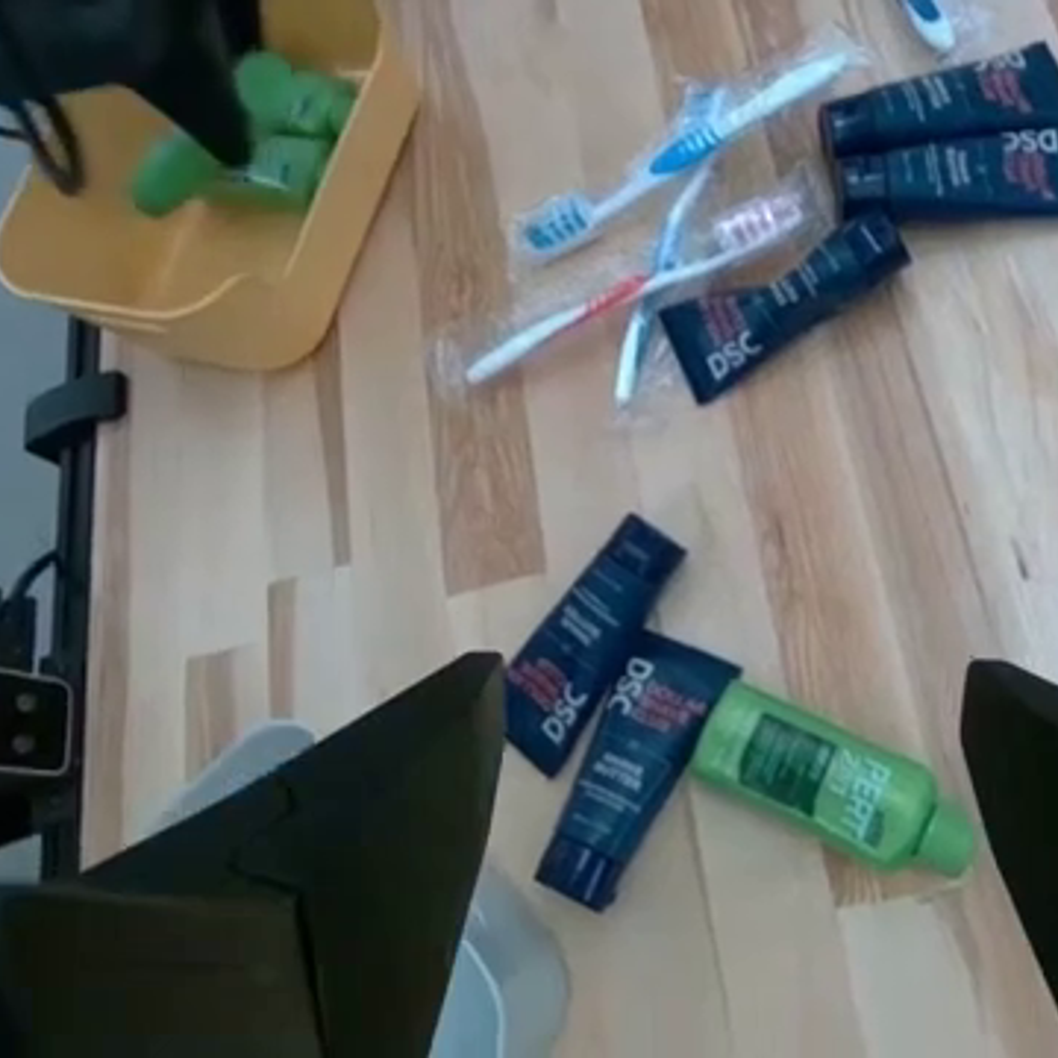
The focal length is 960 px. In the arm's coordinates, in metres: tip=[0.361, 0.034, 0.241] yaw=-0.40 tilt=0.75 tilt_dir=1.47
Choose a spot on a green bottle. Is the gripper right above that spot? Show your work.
Green bottle: at (797, 765)
Where the gripper would land: (856, 816)
Offset right in the picture ≈ -0.018 m
Offset up in the picture ≈ 0.017 m
Picture right, in the arm's axes = (cos(yaw), sin(yaw)) = (cos(-0.40), sin(-0.40)) = (0.921, -0.389)
Picture up, in the arm's axes = (-sin(yaw), cos(yaw)) = (0.389, 0.921)
Move = offset right × picture right + offset up × picture up = -0.018 × (0.921, -0.389) + 0.017 × (0.389, 0.921) = (-0.010, 0.023) m
Goal = tip + move = (0.361, 0.034) + (-0.010, 0.023) = (0.351, 0.057) m
Length of the move = √((-0.010)² + 0.023²) = 0.025 m
Lined up (within 0.02 m)? 0.025 ≥ 0.02, so no
